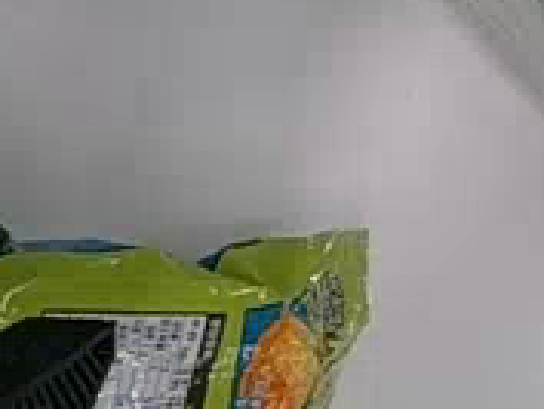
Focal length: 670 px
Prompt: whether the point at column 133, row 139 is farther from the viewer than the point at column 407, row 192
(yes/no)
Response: No

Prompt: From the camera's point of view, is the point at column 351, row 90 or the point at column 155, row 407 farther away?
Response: point at column 351, row 90

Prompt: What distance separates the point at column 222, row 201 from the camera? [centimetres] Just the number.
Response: 33.9

